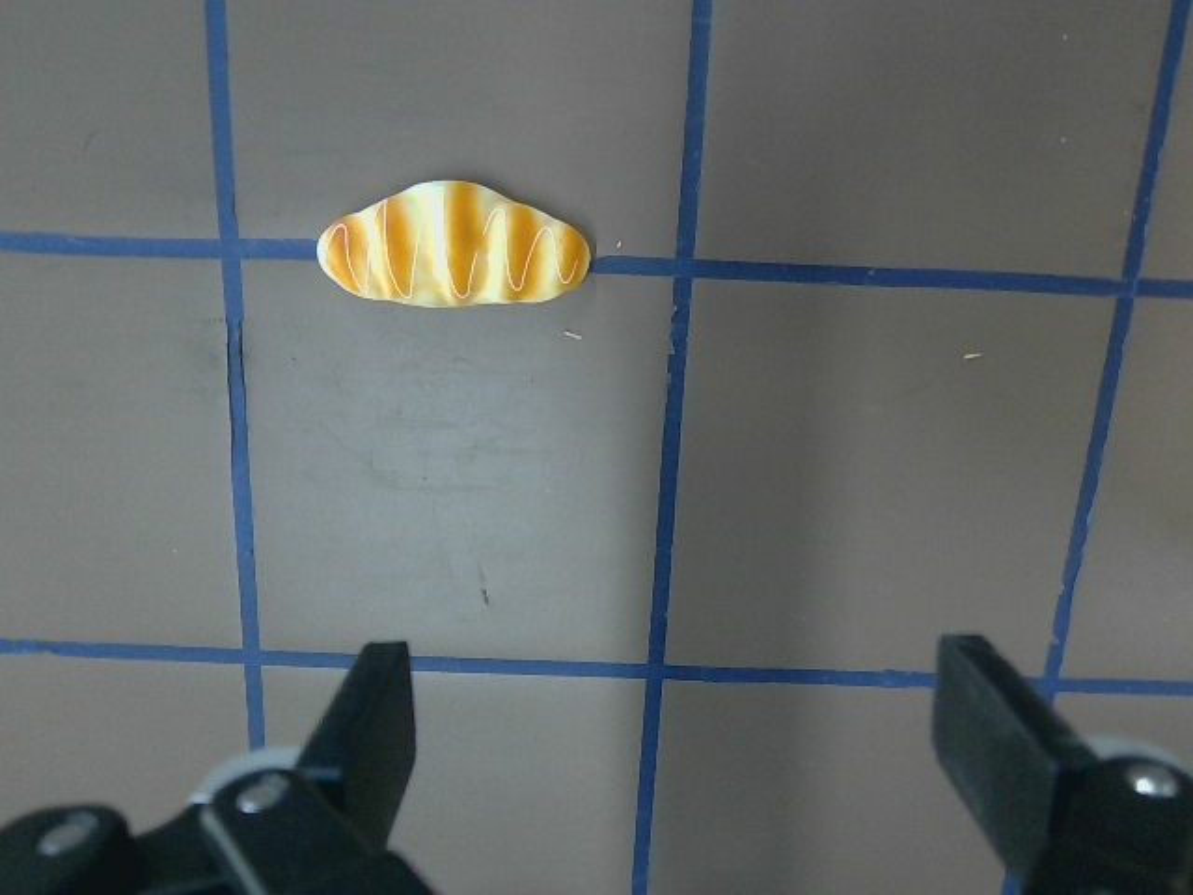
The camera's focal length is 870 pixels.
Along its longest axis, how long is the toy bread roll? Use a full sentence.
The maximum extent of the toy bread roll is roughly 13.3 cm.
Width across the toy bread roll, please. Use a full sentence.
The estimated width of the toy bread roll is 6.0 cm.
The toy bread roll — depth? Use a full sentence.
The distance from the camera to the toy bread roll comes out to 42.0 cm.
